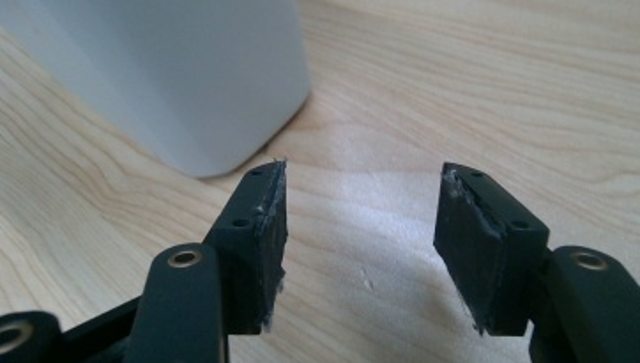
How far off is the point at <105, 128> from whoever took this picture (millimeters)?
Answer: roughly 177 millimetres
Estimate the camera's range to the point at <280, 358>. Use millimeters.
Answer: roughly 114 millimetres
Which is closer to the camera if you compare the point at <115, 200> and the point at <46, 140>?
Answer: the point at <115, 200>
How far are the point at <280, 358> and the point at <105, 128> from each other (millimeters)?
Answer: roughly 132 millimetres
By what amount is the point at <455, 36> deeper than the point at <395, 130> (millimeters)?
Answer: roughly 23 millimetres
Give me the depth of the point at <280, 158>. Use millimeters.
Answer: roughly 153 millimetres
